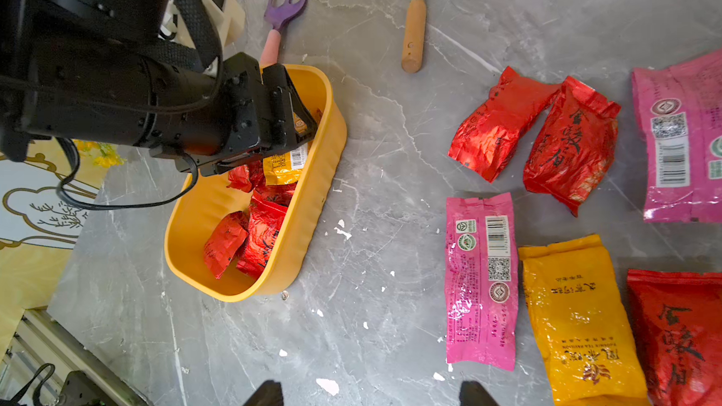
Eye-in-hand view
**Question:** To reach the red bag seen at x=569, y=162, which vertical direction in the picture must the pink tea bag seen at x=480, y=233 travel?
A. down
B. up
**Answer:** B

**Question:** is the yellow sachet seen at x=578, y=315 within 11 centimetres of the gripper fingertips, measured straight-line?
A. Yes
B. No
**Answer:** B

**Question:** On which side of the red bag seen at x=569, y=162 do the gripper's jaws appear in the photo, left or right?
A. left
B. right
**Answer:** A

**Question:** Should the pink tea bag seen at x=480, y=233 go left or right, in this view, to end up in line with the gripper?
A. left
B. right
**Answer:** A

